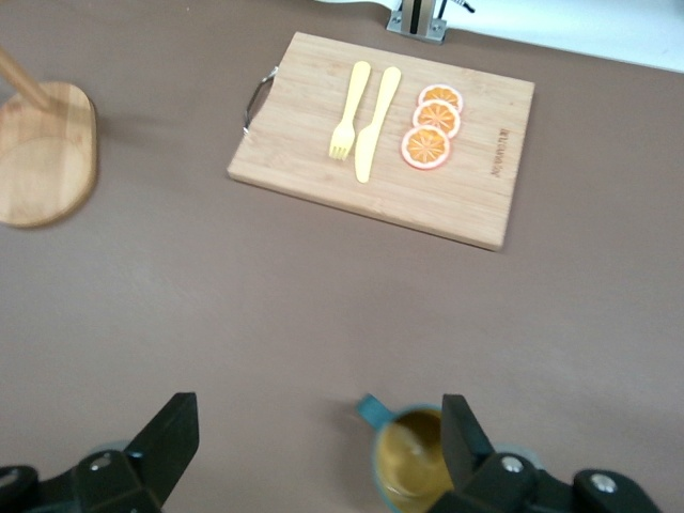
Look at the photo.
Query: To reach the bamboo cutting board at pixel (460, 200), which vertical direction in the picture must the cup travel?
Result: up
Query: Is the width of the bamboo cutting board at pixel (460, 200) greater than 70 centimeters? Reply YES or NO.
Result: NO
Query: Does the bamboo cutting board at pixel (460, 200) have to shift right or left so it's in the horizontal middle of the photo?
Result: left
